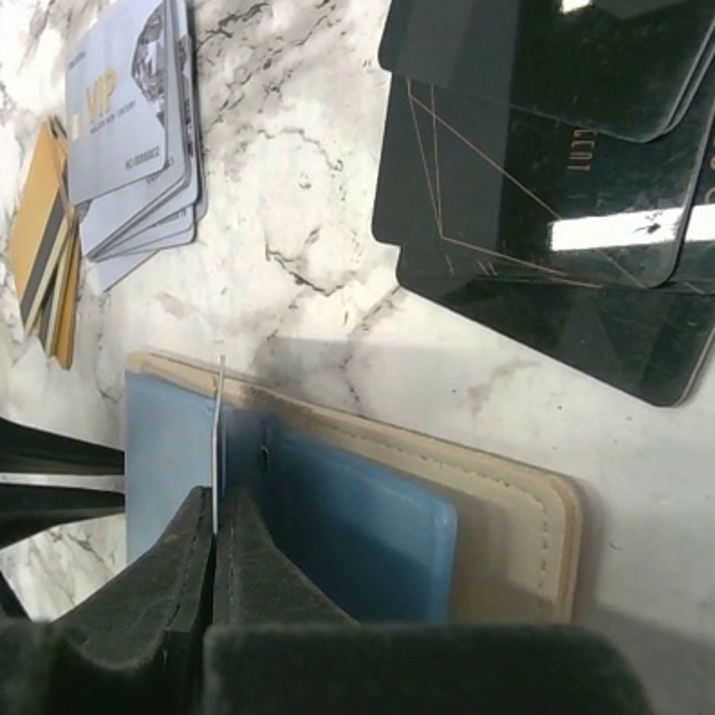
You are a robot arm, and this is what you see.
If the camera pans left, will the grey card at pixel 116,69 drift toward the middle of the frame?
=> yes
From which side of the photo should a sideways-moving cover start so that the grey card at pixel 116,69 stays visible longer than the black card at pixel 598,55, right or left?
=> right
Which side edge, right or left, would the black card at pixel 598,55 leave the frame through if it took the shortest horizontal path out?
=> right
